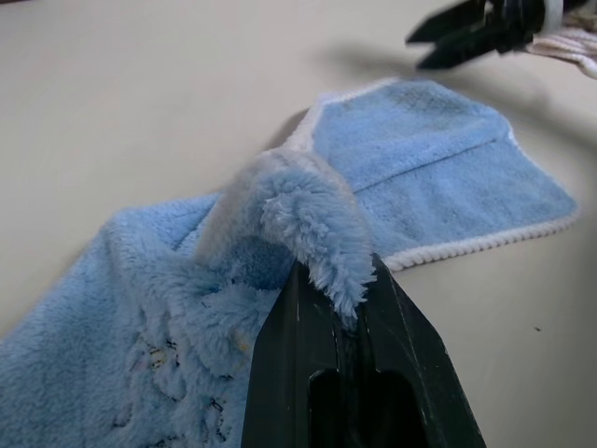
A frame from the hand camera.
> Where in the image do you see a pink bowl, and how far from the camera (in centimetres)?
Pink bowl not visible
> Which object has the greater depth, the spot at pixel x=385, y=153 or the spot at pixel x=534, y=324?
The spot at pixel x=385, y=153
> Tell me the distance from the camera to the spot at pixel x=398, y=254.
20.5 centimetres
